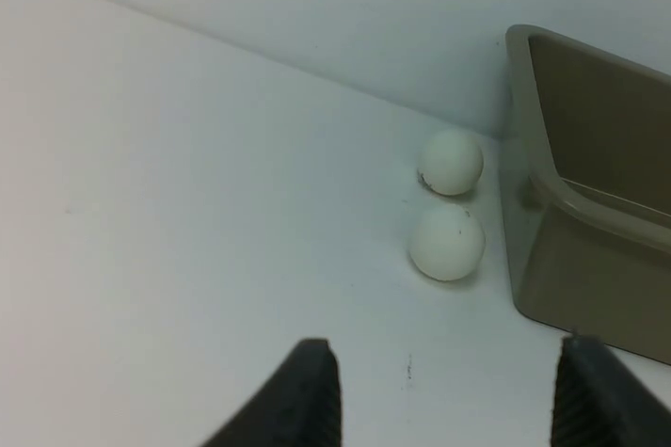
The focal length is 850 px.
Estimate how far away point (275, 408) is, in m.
0.09
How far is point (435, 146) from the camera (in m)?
0.51
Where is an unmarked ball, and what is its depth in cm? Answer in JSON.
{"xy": [450, 235], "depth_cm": 43.8}
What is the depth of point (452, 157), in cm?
51.1
